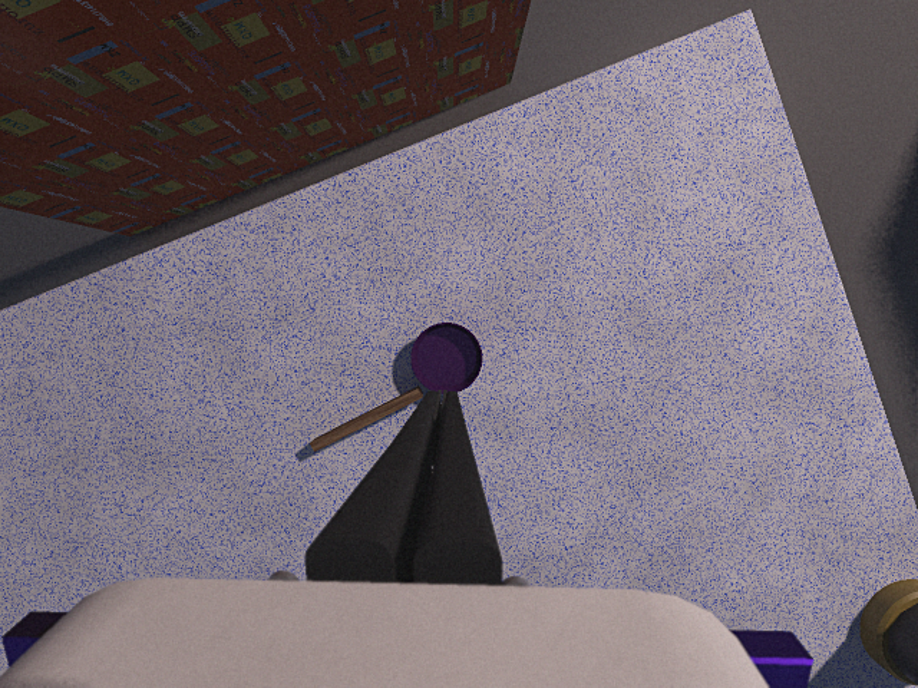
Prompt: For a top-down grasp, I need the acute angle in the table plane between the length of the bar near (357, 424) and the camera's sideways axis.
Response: 27°

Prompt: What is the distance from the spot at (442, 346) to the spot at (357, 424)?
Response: 10 cm

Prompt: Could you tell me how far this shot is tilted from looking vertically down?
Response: 4°

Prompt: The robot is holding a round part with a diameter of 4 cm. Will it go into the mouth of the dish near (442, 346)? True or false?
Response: True

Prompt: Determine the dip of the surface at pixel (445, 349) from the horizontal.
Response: 0°

